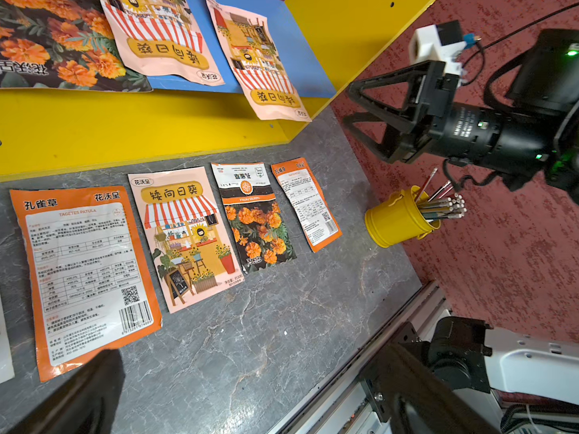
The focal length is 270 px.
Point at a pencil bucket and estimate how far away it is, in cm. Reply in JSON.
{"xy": [395, 221], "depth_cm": 57.0}
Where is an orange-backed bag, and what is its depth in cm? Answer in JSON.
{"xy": [94, 300], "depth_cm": 27.4}
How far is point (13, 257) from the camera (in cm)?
25.5
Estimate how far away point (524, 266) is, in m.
0.567
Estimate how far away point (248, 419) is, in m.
0.313
